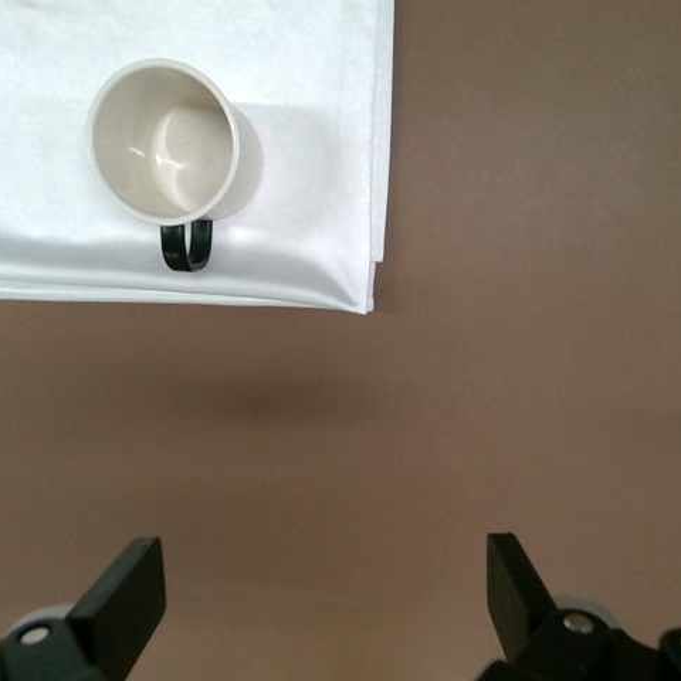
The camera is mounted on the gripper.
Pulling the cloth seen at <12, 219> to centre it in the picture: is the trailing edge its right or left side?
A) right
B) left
B) left
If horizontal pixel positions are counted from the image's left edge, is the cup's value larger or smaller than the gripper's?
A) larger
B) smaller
B) smaller
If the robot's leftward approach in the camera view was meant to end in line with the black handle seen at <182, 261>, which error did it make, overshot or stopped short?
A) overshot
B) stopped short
B) stopped short
